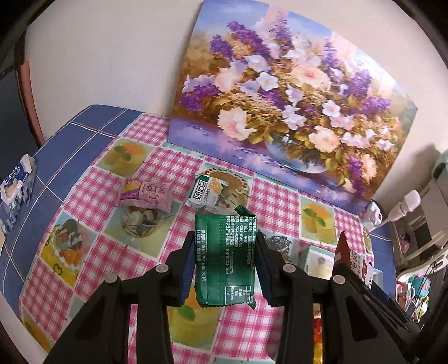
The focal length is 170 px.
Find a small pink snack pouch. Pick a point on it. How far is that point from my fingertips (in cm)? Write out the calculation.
Where the fingertips would meet: at (222, 237), depth ≈ 13.1 cm
Small pink snack pouch: at (147, 193), depth ≈ 28.2 cm
Ahead = object depth - fingertip depth = 28.2 - 13.1 = 15.1 cm
Right of the fingertips ≈ -13.3 cm
Down from the fingertips ≈ -3.3 cm
Total distance = √(ahead² + right² + down²) = √(15.1² + (-13.3)² + (-3.3)²) = 20.4 cm
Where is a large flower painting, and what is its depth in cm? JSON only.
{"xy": [286, 92], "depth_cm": 29.7}
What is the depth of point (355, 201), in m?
0.394
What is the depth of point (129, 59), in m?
0.359
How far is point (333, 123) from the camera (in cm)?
30.5
